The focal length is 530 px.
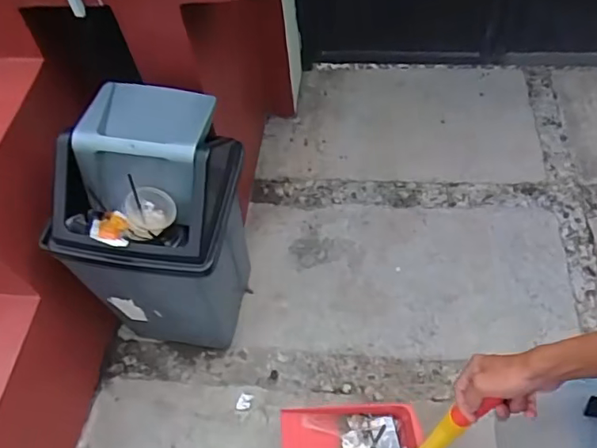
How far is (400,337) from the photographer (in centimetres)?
138.3

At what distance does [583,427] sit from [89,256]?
0.822 m

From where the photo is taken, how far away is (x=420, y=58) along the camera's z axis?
72.58 inches

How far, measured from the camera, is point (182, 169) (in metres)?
0.964

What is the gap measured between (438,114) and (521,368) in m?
1.325

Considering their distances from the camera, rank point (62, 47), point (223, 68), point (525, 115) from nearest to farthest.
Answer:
point (62, 47) < point (223, 68) < point (525, 115)

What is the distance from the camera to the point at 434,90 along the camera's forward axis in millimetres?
1789

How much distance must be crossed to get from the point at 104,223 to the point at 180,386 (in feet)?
1.749

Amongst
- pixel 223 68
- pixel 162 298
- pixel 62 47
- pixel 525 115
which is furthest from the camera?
pixel 525 115

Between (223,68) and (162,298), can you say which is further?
(223,68)

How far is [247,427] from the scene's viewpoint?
1.284 m

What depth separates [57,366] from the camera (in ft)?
4.322

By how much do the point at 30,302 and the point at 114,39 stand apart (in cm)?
57.2

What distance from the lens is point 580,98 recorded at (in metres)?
1.745

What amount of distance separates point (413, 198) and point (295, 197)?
1.184 feet

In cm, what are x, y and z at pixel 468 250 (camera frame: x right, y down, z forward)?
(47.2, 7.4, 148.5)

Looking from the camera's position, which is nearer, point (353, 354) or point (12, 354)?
point (12, 354)

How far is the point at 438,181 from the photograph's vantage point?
5.362 feet

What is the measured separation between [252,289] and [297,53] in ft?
2.712

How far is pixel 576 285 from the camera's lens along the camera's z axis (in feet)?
4.595

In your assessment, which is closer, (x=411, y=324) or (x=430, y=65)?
(x=411, y=324)

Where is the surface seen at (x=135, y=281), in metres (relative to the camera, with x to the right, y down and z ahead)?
(-0.366, 0.129, 1.204)

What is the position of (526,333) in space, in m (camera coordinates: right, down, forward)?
(0.573, 0.275, 1.341)
